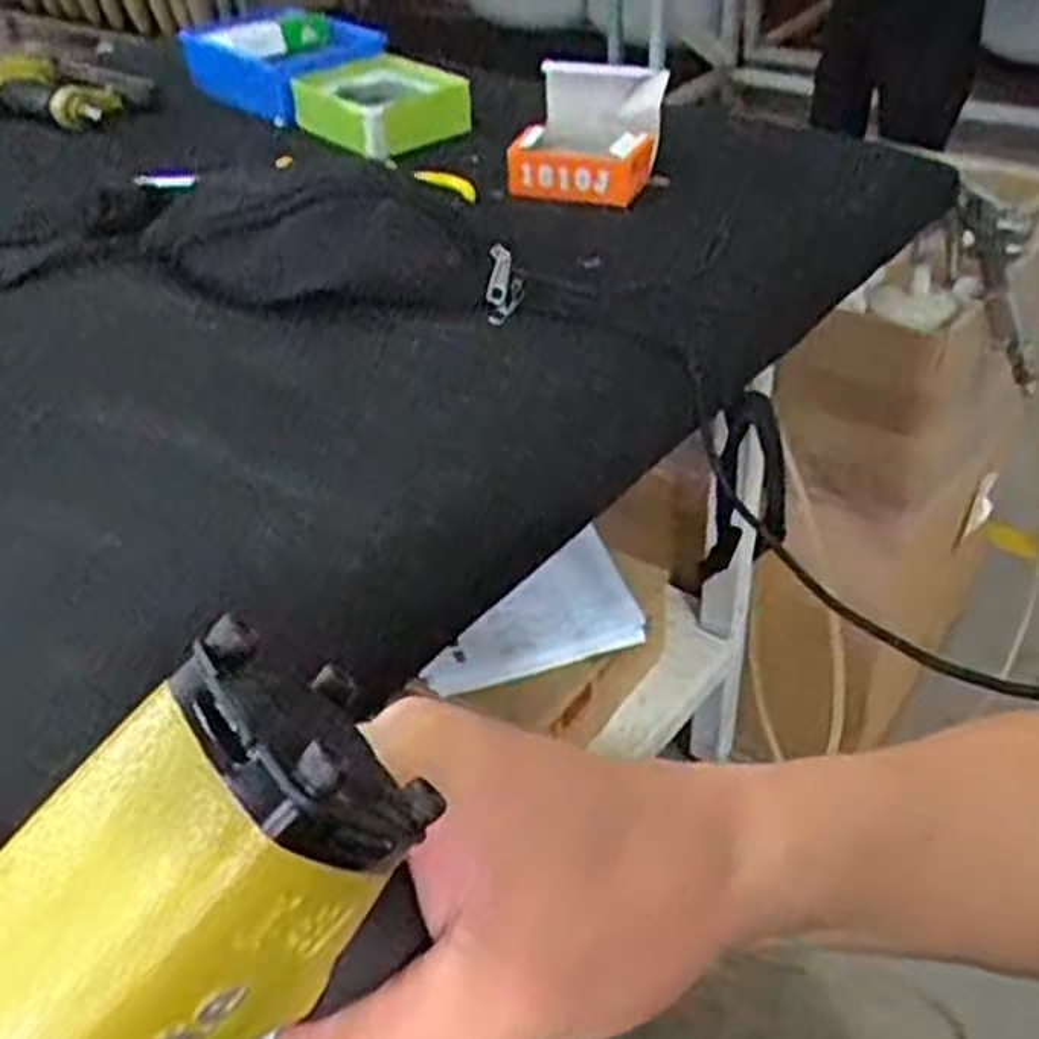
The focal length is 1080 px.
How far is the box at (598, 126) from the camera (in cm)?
91.3
